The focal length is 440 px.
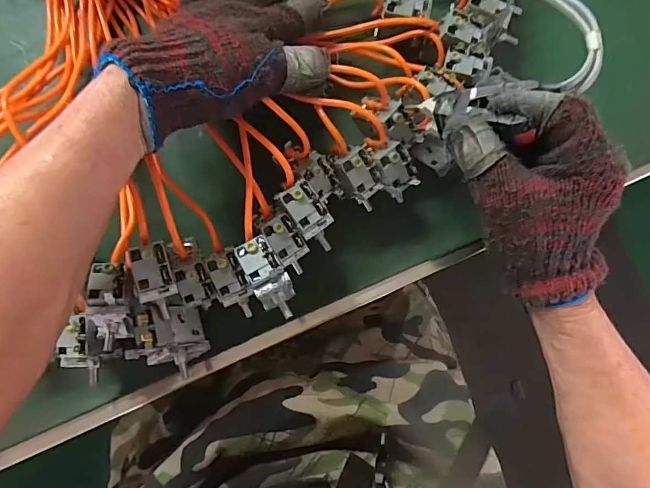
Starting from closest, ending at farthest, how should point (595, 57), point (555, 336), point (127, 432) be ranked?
point (595, 57), point (555, 336), point (127, 432)

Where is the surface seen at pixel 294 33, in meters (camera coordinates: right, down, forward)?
(-0.023, -0.156, 0.328)

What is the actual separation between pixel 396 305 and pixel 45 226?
322mm

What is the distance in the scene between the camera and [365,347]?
417 mm

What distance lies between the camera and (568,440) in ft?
1.02

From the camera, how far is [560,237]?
265mm

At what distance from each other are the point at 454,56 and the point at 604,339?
0.752 feet

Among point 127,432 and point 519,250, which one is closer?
point 519,250

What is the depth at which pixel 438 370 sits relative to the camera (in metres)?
0.41

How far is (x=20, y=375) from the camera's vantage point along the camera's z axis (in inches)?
8.51

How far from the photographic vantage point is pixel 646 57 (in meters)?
0.61

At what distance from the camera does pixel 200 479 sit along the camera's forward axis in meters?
0.37

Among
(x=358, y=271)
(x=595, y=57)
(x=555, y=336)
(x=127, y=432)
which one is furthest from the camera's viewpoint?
(x=127, y=432)

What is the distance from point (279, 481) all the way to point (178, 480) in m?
0.09

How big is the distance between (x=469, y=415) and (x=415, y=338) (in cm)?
8.3

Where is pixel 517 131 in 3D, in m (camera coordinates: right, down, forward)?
(0.119, -0.069, 0.271)

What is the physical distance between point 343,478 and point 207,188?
0.888 feet

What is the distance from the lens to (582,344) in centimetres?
28.6

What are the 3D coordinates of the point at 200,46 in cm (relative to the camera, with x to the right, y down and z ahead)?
(-7.5, -11.9, 26.5)

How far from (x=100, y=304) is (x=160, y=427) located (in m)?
0.19

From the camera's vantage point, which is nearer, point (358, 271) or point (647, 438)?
point (647, 438)

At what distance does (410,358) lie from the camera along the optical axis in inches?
16.31
